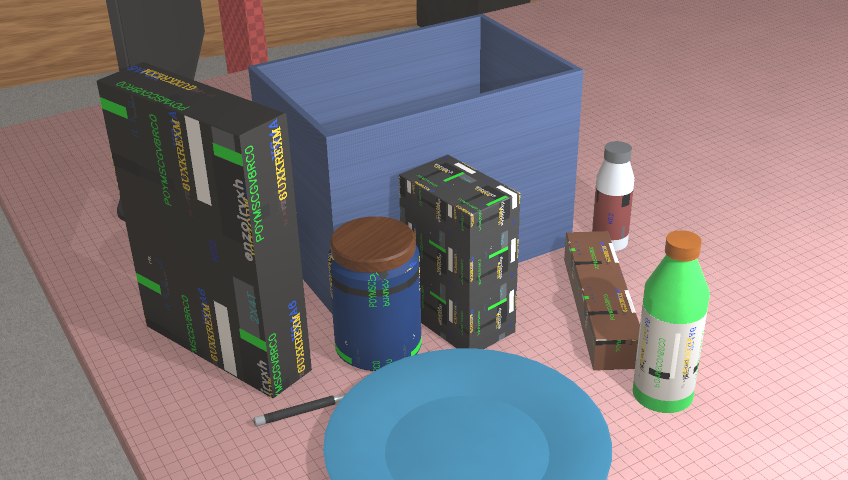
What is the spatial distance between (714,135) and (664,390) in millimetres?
596

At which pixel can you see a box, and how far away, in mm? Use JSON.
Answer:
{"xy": [602, 300], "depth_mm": 1051}

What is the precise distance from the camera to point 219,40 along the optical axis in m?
3.98

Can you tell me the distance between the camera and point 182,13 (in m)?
1.34

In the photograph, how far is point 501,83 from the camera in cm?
123.4

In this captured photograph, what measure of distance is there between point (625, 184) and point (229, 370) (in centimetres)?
47.7

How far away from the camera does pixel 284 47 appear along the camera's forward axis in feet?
13.33

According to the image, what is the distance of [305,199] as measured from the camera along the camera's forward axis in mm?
1075

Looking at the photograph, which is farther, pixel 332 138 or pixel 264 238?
pixel 332 138

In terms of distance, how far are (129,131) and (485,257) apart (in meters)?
0.35

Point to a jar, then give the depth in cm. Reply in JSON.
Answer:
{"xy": [375, 292], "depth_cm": 96.5}

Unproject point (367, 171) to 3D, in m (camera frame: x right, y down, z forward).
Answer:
(-0.055, -0.067, 1.013)

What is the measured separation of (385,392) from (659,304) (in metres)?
0.27

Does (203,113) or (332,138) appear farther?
(332,138)

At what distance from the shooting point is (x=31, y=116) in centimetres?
357.2

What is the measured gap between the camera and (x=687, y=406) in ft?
3.18

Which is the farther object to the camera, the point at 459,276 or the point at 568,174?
the point at 568,174

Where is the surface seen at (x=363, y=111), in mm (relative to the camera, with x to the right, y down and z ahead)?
(-71, -151, 1212)

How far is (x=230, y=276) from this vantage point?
3.091 ft
